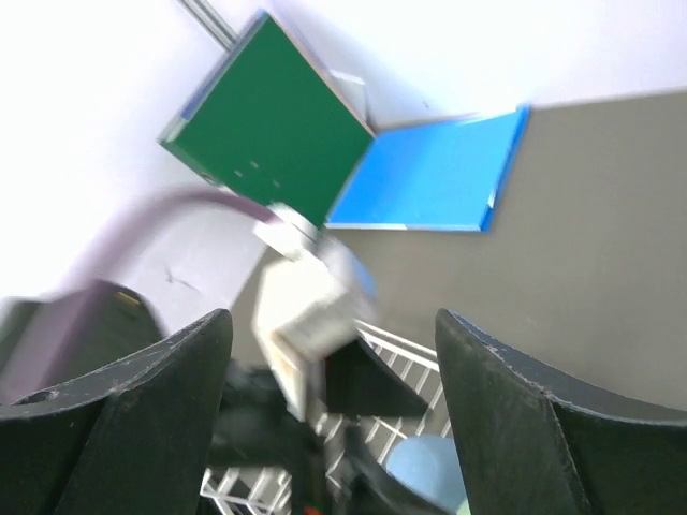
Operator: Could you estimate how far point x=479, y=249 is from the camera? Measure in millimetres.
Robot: That's 582 mm.
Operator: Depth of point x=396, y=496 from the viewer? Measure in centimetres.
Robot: 19.0 cm.
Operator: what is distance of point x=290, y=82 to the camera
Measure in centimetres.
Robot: About 74.6 cm.
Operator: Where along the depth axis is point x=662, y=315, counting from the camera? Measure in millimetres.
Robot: Its depth is about 410 mm.
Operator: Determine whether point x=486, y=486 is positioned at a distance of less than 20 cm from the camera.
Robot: yes
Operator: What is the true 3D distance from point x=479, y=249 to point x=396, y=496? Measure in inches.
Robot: The distance is about 17.4 in.
